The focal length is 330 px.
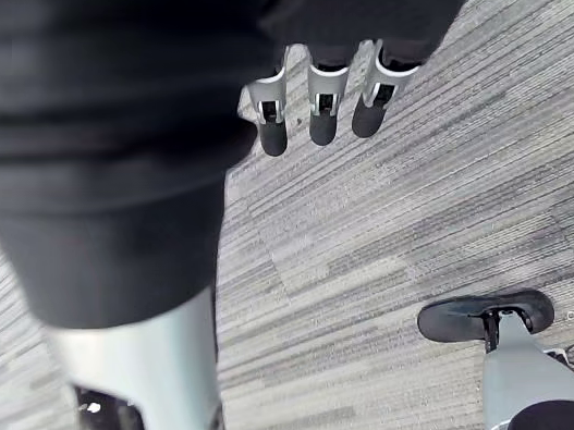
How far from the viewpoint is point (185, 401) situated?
0.07m

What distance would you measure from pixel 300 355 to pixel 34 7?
0.78 m

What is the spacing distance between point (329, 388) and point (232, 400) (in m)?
0.27

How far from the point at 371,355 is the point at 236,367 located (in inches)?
13.32

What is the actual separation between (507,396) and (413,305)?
289 mm

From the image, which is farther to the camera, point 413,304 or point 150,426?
point 413,304

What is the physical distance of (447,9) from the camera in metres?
0.08

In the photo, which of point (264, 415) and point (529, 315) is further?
point (264, 415)

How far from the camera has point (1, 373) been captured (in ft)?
3.55

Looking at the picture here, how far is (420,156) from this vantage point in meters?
0.60

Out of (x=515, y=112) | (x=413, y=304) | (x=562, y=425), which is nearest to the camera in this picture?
(x=562, y=425)

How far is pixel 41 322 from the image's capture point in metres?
0.06

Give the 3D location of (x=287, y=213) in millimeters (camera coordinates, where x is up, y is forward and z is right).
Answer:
(3, 712, -2)

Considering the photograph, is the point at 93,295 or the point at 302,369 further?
the point at 302,369

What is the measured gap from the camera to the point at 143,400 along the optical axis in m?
0.06

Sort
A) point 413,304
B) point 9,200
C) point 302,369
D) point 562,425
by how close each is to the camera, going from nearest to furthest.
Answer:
point 9,200
point 562,425
point 413,304
point 302,369

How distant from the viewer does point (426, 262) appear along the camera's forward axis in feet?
2.02

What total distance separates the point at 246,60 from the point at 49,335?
62mm

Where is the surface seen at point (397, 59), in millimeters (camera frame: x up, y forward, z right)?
(59, 126, 42)

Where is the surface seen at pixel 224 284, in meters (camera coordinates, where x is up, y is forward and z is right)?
(-0.169, 0.802, -0.152)

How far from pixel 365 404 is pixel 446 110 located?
59.8 centimetres

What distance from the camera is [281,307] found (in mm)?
746

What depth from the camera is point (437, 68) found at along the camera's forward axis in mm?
577
